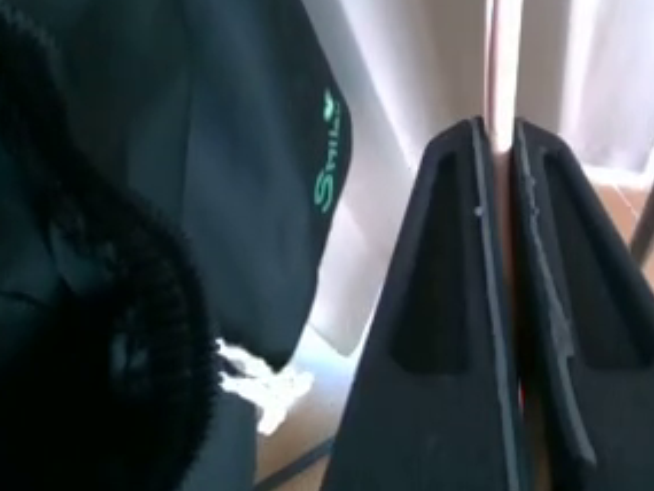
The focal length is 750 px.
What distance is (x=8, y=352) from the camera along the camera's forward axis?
11.35 inches

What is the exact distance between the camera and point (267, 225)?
459 millimetres

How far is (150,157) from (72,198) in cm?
9.6

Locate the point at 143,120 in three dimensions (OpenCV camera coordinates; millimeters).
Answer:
(-79, -56, 343)

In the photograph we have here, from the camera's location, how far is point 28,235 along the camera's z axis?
1.002ft

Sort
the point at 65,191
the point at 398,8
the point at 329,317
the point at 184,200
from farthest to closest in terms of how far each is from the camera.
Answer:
the point at 329,317
the point at 398,8
the point at 184,200
the point at 65,191

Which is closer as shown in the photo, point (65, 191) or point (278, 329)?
point (65, 191)

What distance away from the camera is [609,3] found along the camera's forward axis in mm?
817

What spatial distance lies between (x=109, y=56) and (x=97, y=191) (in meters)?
0.083

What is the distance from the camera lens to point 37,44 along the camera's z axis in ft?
0.692

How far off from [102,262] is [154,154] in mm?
89

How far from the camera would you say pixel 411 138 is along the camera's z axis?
0.716 meters

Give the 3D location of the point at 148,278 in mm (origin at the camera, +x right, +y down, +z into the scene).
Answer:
(-58, 10, 262)

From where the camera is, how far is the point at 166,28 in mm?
368

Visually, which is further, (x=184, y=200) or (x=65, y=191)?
(x=184, y=200)

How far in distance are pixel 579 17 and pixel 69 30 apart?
54.1cm

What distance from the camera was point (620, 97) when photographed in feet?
3.252

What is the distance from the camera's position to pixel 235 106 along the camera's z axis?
42.8 centimetres

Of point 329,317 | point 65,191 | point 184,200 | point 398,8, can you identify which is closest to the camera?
point 65,191

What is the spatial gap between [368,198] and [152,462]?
65.7 centimetres

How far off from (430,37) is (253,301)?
1.145 feet

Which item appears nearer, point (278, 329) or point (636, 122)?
point (278, 329)

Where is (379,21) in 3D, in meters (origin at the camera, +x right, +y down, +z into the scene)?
(0.040, -0.171, 0.564)
